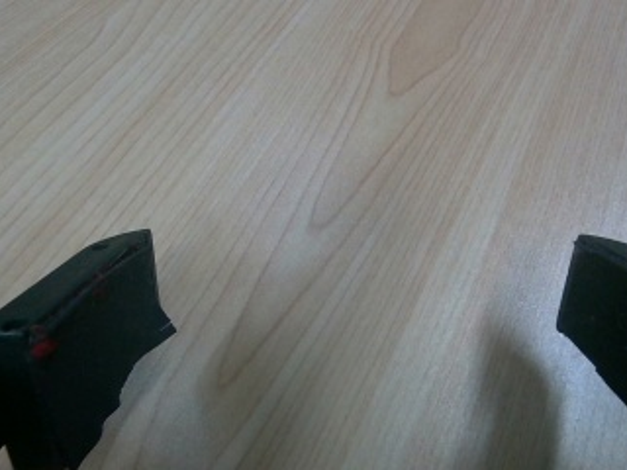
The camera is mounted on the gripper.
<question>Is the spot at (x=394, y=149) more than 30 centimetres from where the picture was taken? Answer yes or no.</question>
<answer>no</answer>
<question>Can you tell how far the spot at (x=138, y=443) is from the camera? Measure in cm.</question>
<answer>around 10.1 centimetres</answer>
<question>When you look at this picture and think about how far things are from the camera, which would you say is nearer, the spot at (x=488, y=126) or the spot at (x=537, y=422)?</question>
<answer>the spot at (x=537, y=422)</answer>
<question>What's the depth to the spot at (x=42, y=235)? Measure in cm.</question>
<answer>around 13.2 centimetres</answer>
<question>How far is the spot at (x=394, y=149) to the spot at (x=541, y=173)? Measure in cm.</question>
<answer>around 4.4 centimetres</answer>
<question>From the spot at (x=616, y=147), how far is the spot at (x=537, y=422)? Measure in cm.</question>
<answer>around 8.8 centimetres</answer>
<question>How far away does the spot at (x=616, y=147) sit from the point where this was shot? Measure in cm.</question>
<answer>around 12.8 centimetres</answer>
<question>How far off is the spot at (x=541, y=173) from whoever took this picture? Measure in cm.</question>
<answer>around 12.6 centimetres</answer>
